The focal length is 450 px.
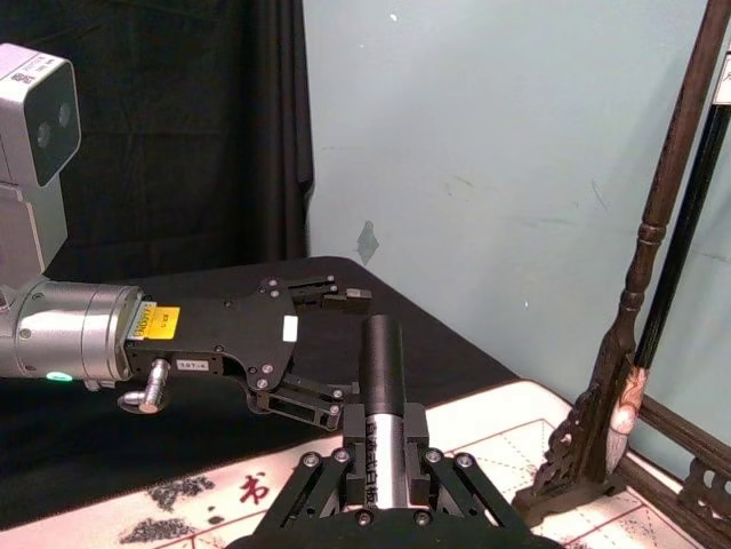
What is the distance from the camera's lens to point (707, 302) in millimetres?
315

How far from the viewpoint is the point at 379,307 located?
61.0cm

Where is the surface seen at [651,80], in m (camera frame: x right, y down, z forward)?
(0.215, -0.144, 0.332)

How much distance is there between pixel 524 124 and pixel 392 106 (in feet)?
0.763

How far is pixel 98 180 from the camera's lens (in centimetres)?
76.1

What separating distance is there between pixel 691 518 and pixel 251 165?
0.828 meters

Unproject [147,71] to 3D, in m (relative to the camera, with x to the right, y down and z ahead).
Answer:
(-0.362, -0.342, 0.750)

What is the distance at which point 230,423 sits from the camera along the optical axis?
0.384 meters

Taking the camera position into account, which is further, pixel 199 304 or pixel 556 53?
pixel 556 53

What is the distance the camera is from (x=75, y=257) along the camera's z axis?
779 millimetres

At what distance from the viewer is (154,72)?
29.76 inches

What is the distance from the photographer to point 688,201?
211 mm

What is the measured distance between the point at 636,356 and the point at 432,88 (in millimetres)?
409

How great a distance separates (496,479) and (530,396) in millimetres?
116

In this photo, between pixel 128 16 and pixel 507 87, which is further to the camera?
pixel 128 16

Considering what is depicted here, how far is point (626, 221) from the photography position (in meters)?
0.359

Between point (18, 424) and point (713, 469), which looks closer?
point (713, 469)

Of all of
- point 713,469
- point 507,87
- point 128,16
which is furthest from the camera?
point 128,16

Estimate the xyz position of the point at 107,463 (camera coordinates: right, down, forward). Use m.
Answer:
(-0.192, 0.142, 0.335)

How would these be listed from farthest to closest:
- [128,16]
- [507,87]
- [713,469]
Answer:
[128,16]
[507,87]
[713,469]

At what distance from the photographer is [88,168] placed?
74.7cm

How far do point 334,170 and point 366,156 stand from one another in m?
0.114

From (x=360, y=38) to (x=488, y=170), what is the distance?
1.079 feet
